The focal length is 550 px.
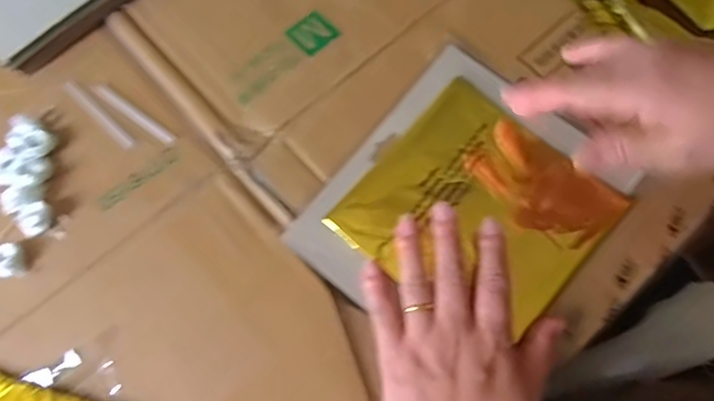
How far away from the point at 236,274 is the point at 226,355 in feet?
0.17

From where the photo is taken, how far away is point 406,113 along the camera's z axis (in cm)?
40.2

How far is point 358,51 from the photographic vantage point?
427mm

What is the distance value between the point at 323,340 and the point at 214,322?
70mm

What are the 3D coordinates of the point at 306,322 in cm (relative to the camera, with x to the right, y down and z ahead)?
(-3.2, 7.8, 34.8)

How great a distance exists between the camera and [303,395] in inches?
13.12

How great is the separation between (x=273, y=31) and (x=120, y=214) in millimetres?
183

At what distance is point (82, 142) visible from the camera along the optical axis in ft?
1.33

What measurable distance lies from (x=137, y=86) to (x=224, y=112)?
0.07m

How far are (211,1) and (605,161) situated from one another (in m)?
0.33

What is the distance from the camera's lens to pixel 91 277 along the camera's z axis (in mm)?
363

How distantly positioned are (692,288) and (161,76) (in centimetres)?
55.3

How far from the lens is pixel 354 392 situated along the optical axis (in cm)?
33.5

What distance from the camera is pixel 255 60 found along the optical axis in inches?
16.68

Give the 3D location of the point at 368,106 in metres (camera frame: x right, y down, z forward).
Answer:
(0.008, -0.070, 0.408)

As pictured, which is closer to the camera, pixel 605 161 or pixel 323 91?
pixel 605 161

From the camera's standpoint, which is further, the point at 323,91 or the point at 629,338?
the point at 629,338

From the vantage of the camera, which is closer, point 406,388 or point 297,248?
point 406,388

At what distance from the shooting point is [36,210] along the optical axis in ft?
1.23

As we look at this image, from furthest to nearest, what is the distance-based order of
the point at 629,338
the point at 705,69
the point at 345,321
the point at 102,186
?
the point at 629,338, the point at 102,186, the point at 345,321, the point at 705,69

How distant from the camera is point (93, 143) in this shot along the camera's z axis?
0.40 m

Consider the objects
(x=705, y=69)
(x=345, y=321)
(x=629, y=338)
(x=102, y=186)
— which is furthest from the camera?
(x=629, y=338)

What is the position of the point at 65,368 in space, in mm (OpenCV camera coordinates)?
(-182, 105, 341)
